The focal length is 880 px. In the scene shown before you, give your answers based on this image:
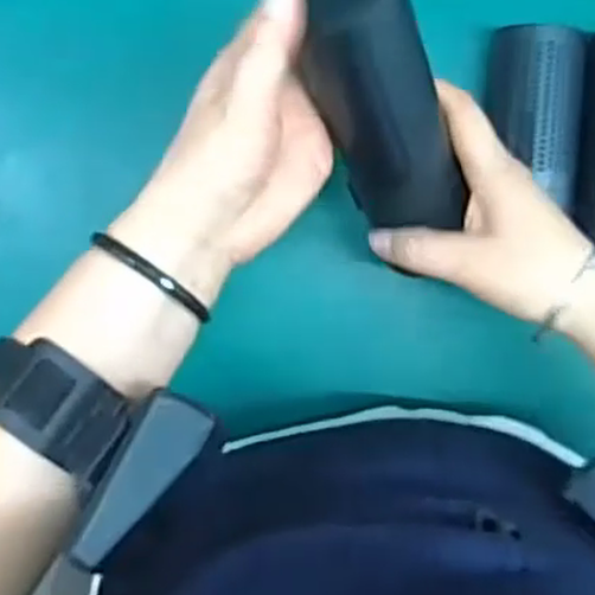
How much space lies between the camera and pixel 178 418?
34.0 cm

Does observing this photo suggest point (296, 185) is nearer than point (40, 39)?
Yes

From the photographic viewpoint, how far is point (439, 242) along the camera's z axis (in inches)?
16.67

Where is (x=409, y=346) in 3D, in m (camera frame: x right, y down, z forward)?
(0.077, 0.032, 0.610)

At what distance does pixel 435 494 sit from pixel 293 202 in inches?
5.55

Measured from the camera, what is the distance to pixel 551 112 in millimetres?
508

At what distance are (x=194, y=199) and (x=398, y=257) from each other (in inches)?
4.68

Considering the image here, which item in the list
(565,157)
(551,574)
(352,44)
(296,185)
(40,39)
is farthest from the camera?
(40,39)

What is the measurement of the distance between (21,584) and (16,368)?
0.081 m

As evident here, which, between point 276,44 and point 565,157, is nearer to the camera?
point 276,44

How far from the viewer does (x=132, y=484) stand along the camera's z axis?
0.340m

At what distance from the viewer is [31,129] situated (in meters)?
0.559

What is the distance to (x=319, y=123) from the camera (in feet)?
1.325

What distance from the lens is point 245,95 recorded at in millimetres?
348

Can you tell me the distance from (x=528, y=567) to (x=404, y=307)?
294mm

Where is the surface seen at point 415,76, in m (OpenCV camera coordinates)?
(0.053, -0.100, 0.387)

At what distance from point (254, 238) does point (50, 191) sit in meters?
0.224

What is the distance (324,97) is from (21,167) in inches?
9.80

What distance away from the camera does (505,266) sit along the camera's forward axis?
414 millimetres

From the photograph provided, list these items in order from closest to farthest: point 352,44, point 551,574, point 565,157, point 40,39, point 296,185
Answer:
point 551,574 → point 352,44 → point 296,185 → point 565,157 → point 40,39

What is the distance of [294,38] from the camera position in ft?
1.122

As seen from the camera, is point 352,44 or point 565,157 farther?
point 565,157

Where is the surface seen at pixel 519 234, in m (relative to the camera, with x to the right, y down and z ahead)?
(0.105, -0.031, 0.412)
